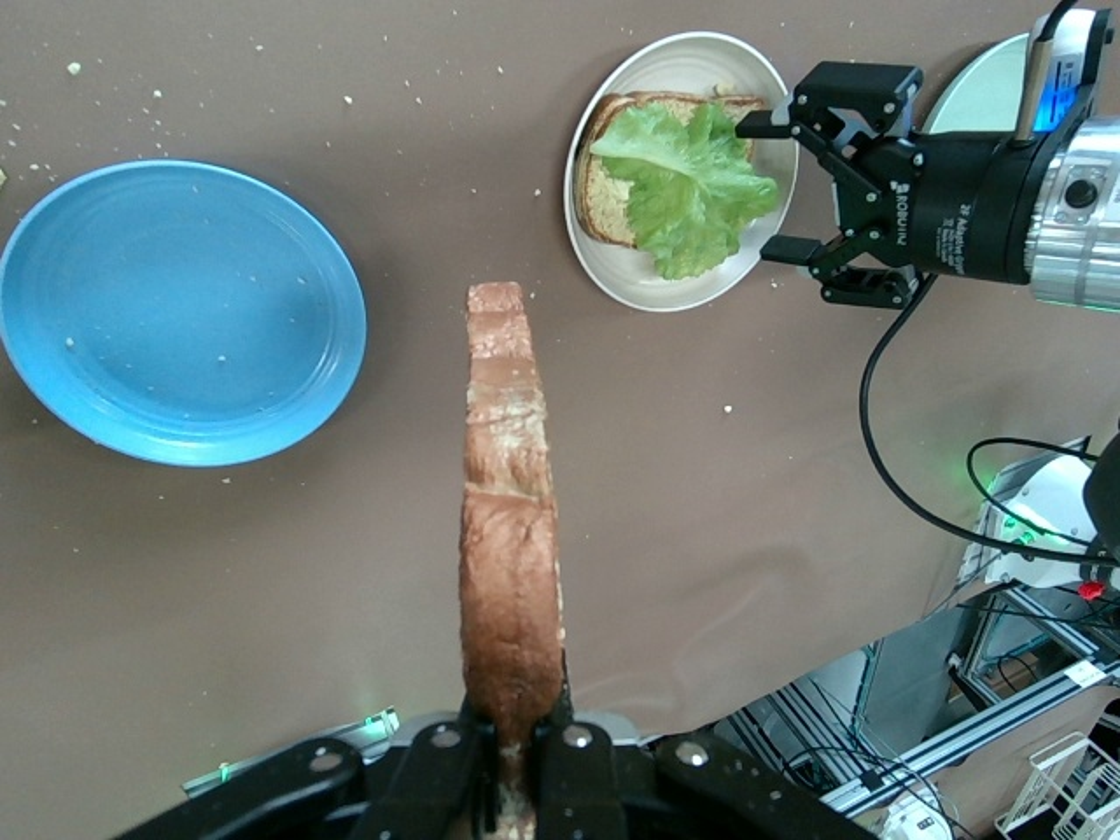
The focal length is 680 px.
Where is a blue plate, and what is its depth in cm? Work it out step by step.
Location: (184, 310)
Edge pixels: (182, 161), (182, 464)
Size in the image = 464 - 161 = 303 px
Actual size ≈ 19.3 cm
Distance from the camera = focal length · actual size / size in the image = 680 · 19.3 / 303 = 43.3 cm
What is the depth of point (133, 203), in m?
0.379
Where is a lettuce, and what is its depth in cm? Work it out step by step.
Location: (697, 191)
Edge pixels: (630, 106), (733, 252)
Size in the image = √((733 - 630)² + (252 - 106)²) = 179 px
Actual size ≈ 13.5 cm
Distance from the camera = focal length · actual size / size in the image = 680 · 13.5 / 179 = 51.3 cm
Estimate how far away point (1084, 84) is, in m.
0.316
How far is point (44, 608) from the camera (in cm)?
48.4
